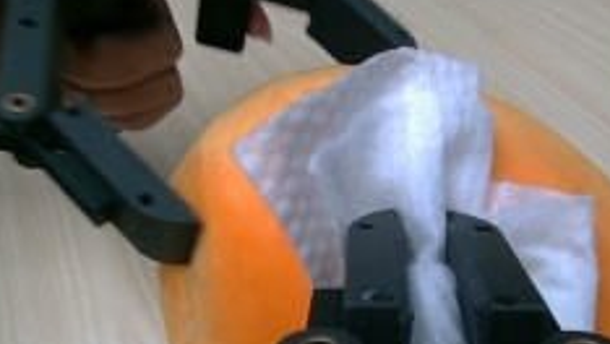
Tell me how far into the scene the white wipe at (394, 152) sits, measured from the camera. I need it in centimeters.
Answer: The white wipe at (394, 152) sits about 11.1 cm away.
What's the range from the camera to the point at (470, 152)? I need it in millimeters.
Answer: Maybe 115 mm.
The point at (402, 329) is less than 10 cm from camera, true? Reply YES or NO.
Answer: YES.
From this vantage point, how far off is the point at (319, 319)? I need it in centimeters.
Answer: I'd say 8.1 cm.
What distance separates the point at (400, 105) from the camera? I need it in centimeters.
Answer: Depth: 12.2 cm.
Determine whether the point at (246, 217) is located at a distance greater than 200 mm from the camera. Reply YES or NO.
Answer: NO.
